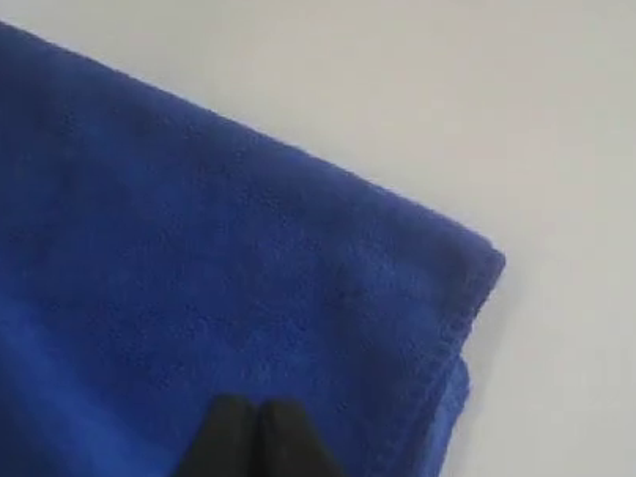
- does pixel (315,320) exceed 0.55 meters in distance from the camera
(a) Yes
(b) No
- (b) No
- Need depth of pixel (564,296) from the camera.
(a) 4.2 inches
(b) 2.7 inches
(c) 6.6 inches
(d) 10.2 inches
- (d) 10.2 inches
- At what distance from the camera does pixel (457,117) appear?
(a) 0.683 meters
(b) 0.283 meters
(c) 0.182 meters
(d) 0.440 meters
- (b) 0.283 meters
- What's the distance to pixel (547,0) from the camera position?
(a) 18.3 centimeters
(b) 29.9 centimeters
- (b) 29.9 centimeters
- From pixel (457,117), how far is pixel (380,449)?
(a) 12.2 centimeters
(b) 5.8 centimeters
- (a) 12.2 centimeters
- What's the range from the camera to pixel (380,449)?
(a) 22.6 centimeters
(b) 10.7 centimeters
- (a) 22.6 centimeters
